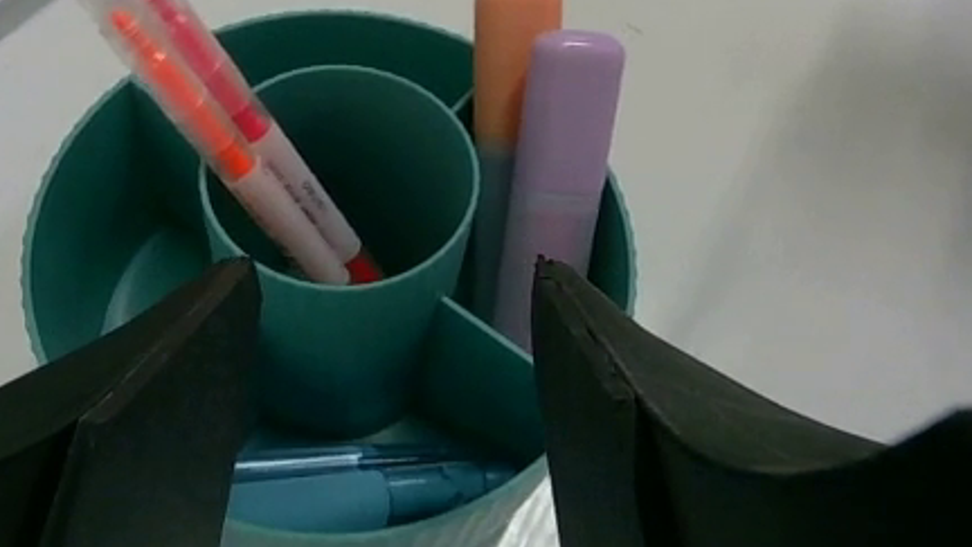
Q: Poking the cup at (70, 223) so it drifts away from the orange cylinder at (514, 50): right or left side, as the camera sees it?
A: Right
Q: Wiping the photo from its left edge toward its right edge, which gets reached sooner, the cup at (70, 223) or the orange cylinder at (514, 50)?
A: The cup
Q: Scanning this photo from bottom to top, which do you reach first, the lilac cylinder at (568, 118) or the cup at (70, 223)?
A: The cup
